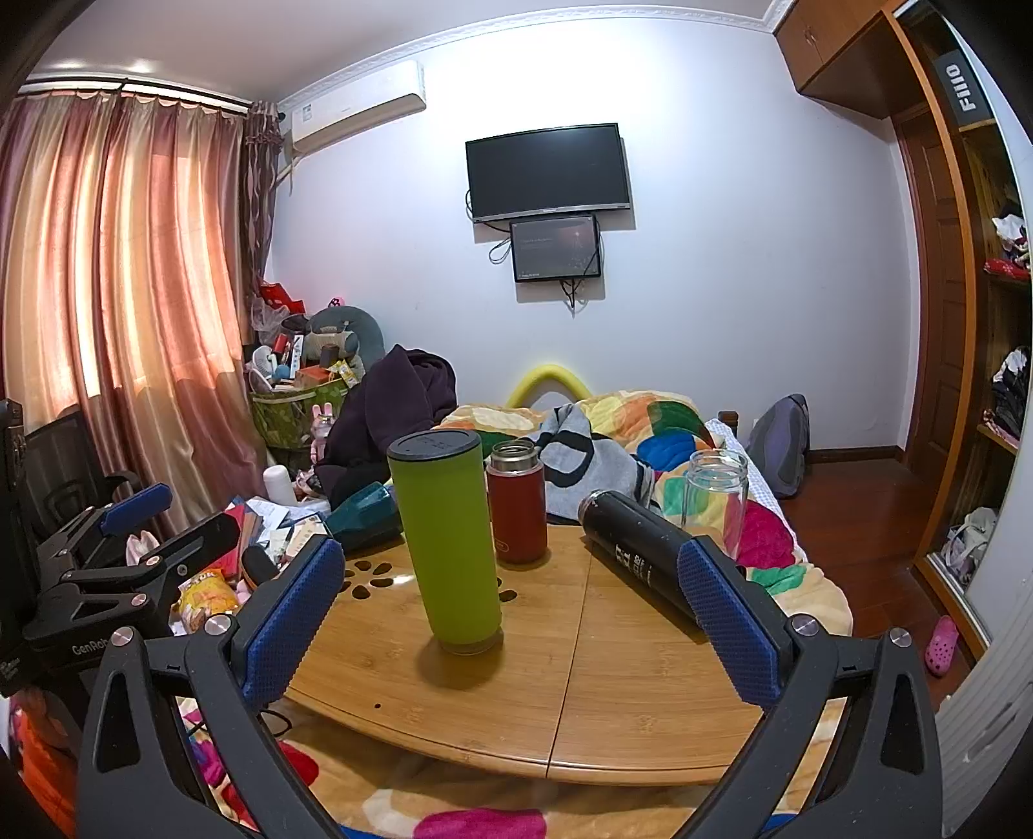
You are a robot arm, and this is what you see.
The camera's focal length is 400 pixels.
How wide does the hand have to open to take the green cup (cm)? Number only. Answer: 6.0
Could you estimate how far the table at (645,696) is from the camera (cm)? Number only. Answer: 22.9
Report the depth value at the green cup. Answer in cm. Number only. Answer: 25.5
